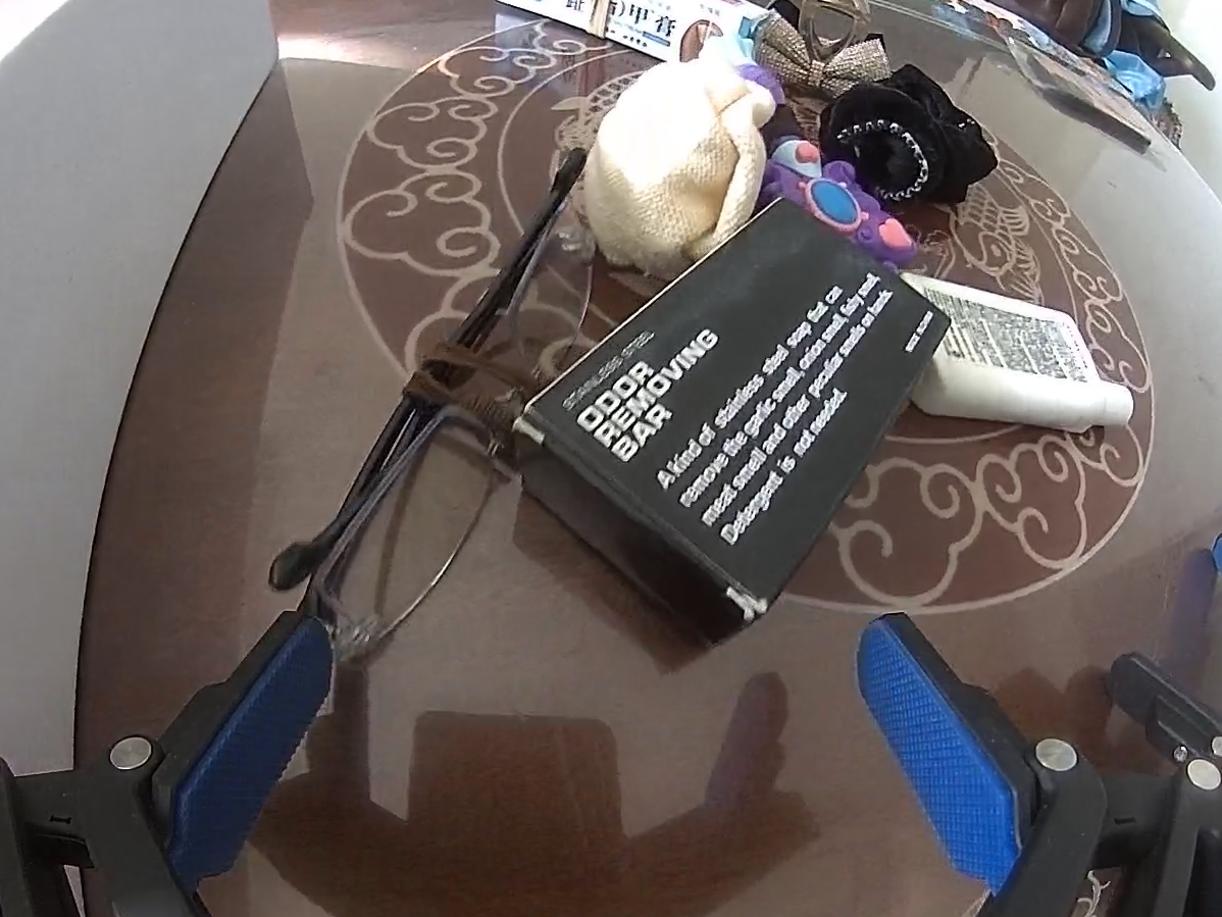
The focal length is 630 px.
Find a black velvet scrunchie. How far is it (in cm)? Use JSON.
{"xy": [903, 140], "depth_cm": 18.3}
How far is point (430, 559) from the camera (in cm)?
13.5
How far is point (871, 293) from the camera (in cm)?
14.3
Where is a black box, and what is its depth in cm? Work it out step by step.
Position in the image: (724, 415)
Edges: (631, 316), (845, 497)
Size in the image = sqrt((845 - 631)^2 + (497 - 316)^2) = 280 px
Actual size: about 5.7 cm
Distance = focal length * actual size / size in the image = 630 * 5.7 / 280 = 12.8 cm
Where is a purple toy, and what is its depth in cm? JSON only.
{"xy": [852, 206], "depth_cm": 18.5}
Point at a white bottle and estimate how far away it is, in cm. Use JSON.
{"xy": [1015, 354], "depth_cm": 16.8}
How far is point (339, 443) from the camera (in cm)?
14.6
